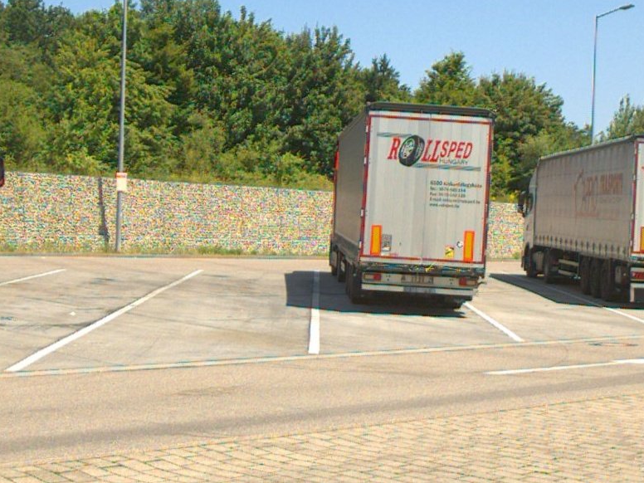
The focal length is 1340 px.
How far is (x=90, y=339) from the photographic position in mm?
19258

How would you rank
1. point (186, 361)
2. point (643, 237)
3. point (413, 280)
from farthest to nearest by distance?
1. point (643, 237)
2. point (413, 280)
3. point (186, 361)

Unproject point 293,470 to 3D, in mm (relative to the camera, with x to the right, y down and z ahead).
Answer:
(-172, 1325, 8105)

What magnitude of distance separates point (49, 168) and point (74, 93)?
3553 mm

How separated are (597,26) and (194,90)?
24043 millimetres

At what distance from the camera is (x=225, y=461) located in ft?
27.6

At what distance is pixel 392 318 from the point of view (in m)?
25.7

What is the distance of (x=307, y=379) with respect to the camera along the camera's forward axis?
592 inches

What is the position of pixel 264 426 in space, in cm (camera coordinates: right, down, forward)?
(-47, 144, 1097)

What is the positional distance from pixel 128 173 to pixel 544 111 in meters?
27.8

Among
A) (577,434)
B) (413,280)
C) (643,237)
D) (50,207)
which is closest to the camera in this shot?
(577,434)

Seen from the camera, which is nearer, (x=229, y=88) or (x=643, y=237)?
(x=643, y=237)

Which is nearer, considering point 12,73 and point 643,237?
point 643,237

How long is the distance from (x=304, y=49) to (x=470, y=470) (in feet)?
173

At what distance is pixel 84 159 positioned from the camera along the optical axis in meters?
50.3

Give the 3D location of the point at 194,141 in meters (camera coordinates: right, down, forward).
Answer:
(-5.13, -3.87, 54.31)

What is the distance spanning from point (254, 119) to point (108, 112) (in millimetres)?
8361

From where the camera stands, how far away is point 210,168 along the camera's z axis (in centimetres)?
5558

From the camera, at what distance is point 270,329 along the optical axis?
2232cm

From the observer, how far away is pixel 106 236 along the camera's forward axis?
48358mm

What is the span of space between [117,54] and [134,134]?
14.5ft

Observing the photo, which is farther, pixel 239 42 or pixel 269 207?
pixel 239 42

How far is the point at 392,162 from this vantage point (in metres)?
26.6
